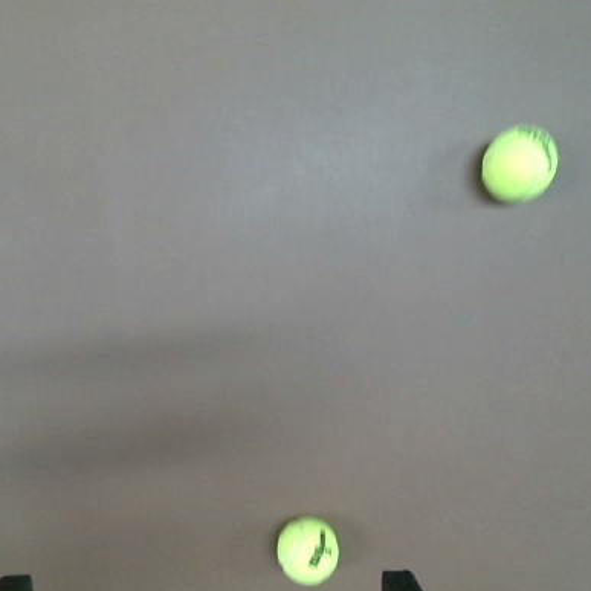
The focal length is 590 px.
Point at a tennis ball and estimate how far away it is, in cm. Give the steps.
Position in the image: (521, 158)
Edges: (519, 125), (519, 202)
Size in pixels = 202 - 125 = 77 px
Real size ≈ 6.9 cm
Depth = focal length * real size / size in pixels = 590 * 6.9 / 77 = 52.9 cm
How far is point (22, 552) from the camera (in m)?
0.699
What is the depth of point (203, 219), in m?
0.613
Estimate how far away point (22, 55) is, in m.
0.584
